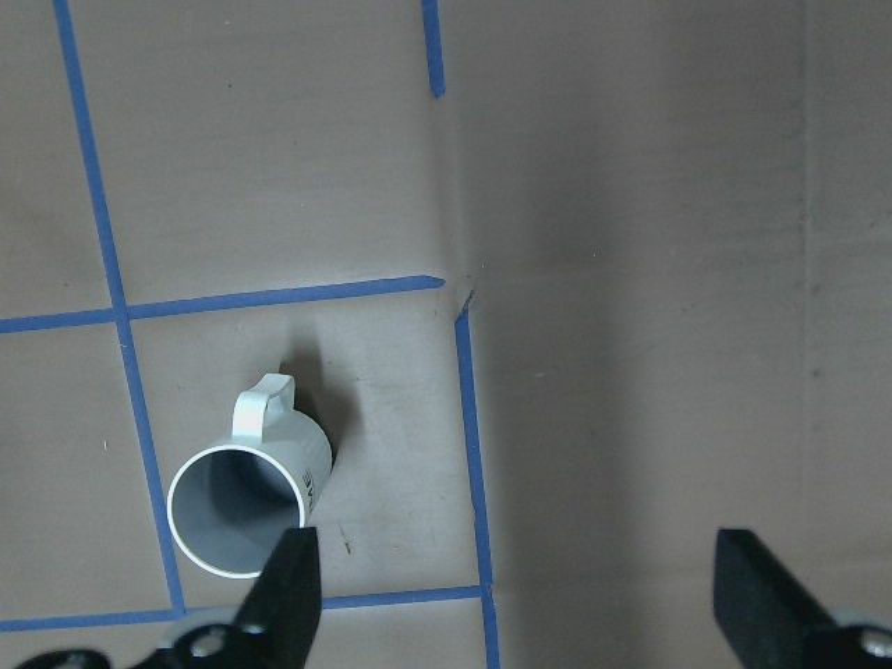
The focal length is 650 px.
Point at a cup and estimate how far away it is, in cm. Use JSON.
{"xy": [252, 487], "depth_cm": 47.3}
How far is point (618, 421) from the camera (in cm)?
46.7
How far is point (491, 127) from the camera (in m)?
0.428
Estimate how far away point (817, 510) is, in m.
0.478
